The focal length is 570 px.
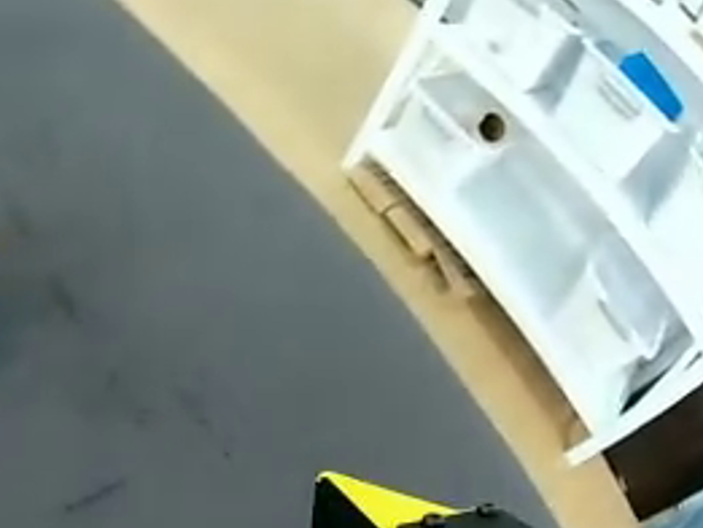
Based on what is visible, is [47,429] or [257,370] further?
[257,370]

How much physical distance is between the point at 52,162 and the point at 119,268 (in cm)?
10.1

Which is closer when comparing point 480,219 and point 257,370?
point 257,370

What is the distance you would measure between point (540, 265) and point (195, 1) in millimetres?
1626

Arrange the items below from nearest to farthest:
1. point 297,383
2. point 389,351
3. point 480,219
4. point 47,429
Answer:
point 47,429, point 297,383, point 389,351, point 480,219

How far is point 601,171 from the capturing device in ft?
4.22

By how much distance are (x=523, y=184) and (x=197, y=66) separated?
1.16 m

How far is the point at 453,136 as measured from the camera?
1.52 m

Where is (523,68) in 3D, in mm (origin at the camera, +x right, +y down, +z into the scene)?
(462, -465, 1325)

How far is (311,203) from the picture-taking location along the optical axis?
44.4 centimetres

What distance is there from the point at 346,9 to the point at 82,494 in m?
2.78

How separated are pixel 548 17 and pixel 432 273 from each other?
31.11 inches

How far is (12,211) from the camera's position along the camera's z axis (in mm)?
311

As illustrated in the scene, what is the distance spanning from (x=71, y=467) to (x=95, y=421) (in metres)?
0.03

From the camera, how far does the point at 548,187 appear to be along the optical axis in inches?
71.87

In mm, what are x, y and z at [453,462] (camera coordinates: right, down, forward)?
(75, 126, 361)

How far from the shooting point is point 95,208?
34.4 centimetres

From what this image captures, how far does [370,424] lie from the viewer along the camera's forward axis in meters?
0.35

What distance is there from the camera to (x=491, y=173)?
1819mm

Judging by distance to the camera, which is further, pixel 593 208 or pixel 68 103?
pixel 593 208

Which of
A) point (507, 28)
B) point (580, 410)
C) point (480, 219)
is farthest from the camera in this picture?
point (480, 219)

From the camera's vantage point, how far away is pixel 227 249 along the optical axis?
0.38 m

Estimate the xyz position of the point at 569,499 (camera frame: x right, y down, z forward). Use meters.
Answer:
(0.662, 0.611, 1.421)
